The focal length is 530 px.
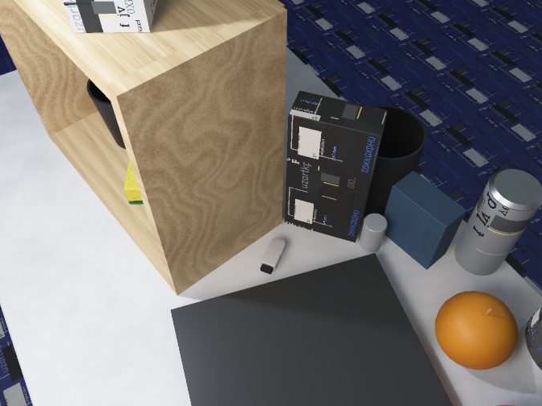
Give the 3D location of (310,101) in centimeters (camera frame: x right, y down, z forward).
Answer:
(3.9, -10.0, 53.1)

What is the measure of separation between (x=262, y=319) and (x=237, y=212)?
0.386ft

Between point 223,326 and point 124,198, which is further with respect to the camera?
point 124,198

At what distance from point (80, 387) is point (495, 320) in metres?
0.418

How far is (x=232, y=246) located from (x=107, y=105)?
0.229 meters

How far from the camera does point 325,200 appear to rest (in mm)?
606

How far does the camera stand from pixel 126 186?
25.40 inches

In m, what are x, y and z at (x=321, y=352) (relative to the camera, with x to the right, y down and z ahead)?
(0.051, 0.153, 0.546)

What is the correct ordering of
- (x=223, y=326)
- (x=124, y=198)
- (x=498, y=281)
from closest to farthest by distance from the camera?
(x=223, y=326), (x=498, y=281), (x=124, y=198)

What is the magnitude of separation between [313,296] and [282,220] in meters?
0.122

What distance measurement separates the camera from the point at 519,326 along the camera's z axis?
58.5 centimetres

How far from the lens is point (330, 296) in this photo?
584 mm

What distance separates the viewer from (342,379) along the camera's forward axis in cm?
53.0

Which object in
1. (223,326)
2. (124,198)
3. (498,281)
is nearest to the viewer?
(223,326)

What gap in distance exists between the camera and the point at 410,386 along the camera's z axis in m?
0.526

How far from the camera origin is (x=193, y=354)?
54.5 centimetres

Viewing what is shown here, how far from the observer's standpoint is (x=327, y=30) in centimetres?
232.1

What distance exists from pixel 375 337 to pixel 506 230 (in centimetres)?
17.1

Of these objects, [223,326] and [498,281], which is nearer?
[223,326]

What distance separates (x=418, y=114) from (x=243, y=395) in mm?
1672

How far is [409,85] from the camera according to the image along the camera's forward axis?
210.1cm

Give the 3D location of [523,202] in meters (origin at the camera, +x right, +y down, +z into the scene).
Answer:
(0.242, 0.000, 0.519)
